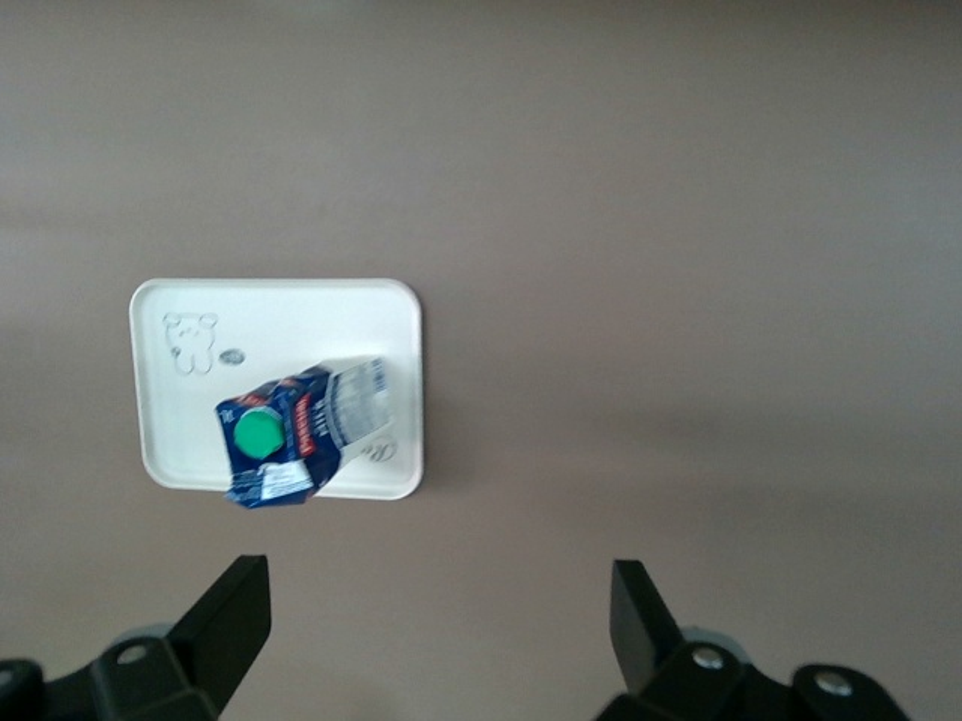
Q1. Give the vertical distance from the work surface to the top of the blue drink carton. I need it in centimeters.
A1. 20.1

